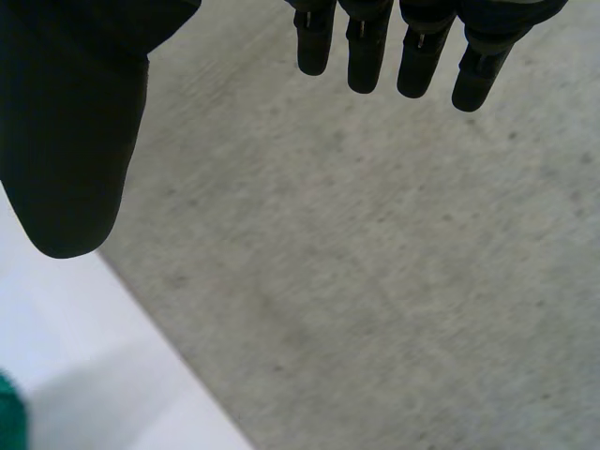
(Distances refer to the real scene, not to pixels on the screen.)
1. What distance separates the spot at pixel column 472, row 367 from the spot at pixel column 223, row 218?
42.5 cm
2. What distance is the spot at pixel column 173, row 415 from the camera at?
45.4 cm
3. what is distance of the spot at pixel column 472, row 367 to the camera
53.2 cm
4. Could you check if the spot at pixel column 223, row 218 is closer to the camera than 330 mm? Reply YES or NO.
NO
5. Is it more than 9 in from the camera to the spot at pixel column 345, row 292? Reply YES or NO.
YES
